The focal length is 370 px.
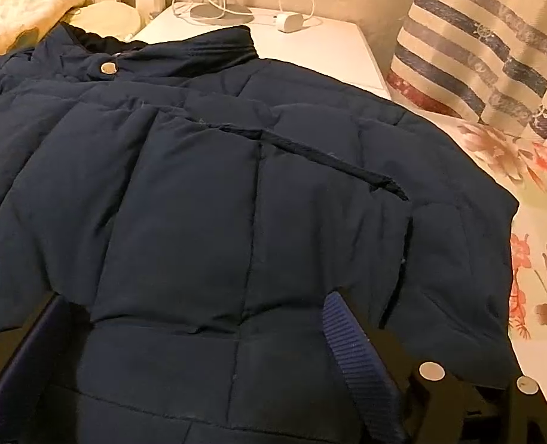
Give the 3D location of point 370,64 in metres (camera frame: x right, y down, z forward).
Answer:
(0.220, -0.328, 0.718)

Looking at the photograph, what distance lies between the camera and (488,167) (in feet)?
0.90

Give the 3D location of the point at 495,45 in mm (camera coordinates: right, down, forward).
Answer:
(441, -314, 544)

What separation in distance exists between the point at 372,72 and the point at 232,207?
2.248ft

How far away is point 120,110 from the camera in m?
0.15

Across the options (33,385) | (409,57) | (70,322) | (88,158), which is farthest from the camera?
(409,57)

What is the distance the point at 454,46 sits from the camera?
1.955 ft

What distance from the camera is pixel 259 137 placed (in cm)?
15.0

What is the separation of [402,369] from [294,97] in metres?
0.20

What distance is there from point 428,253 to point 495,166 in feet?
0.65

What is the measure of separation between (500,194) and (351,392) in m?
0.17

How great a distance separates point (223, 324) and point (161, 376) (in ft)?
0.08

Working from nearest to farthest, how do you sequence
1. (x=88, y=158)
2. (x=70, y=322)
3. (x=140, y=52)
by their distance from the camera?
1. (x=70, y=322)
2. (x=88, y=158)
3. (x=140, y=52)

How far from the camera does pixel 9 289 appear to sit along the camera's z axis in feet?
0.31

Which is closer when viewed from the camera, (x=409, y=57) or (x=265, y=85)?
(x=265, y=85)

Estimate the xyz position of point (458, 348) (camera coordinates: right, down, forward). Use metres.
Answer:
(0.069, 0.046, 0.116)

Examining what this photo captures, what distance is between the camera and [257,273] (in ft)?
0.37

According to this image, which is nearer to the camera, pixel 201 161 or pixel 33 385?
pixel 33 385

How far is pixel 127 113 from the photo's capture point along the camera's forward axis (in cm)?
14.7

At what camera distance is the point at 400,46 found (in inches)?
26.76

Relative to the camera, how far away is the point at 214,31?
0.26m

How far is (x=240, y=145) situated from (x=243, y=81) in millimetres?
123

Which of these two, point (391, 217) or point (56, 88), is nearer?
point (391, 217)
